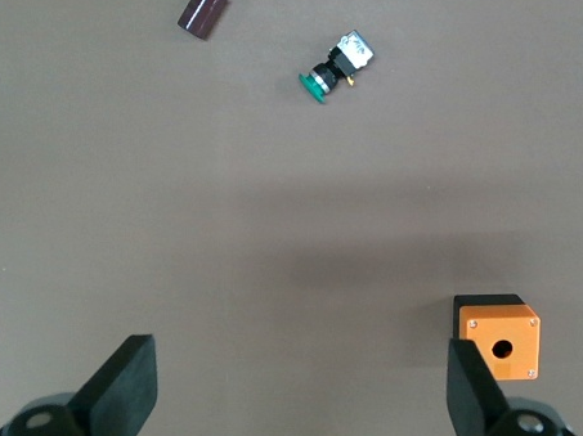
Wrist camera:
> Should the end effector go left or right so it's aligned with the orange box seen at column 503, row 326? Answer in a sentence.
Relative to the gripper, the orange box seen at column 503, row 326 is on the right.
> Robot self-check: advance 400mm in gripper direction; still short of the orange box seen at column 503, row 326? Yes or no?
No.
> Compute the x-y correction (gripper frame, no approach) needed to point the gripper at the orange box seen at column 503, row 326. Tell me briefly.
Move 187mm to the right and 147mm down.
